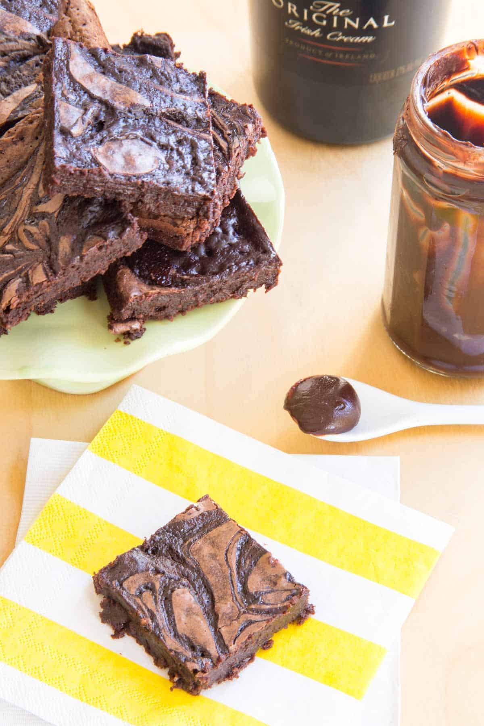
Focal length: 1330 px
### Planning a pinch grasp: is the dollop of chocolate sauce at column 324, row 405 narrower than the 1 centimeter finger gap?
No

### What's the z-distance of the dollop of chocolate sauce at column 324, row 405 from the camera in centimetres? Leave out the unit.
51.6

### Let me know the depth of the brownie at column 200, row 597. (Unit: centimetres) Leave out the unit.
48.0

